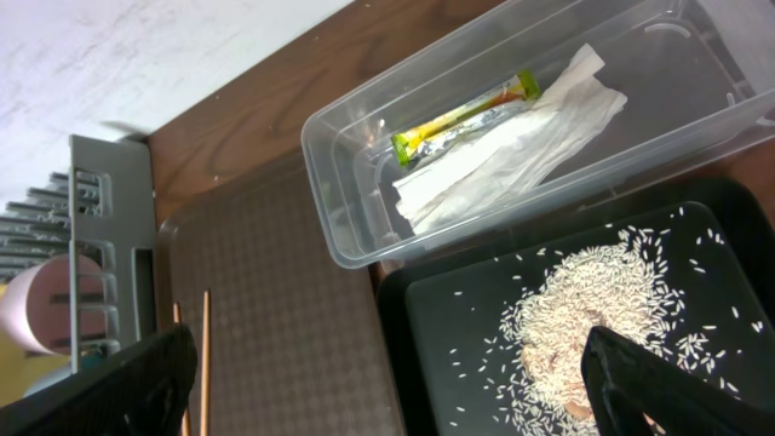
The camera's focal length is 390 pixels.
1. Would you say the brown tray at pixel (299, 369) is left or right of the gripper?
left
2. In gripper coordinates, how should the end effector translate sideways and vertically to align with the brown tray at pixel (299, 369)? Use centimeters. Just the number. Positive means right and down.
-8.8, 23.7
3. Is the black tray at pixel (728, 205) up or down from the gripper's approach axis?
down
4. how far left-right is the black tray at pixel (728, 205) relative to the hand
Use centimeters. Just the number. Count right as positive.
24.1
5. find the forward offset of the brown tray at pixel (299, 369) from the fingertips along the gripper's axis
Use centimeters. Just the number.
22.6
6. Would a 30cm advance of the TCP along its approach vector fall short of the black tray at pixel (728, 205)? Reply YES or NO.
NO
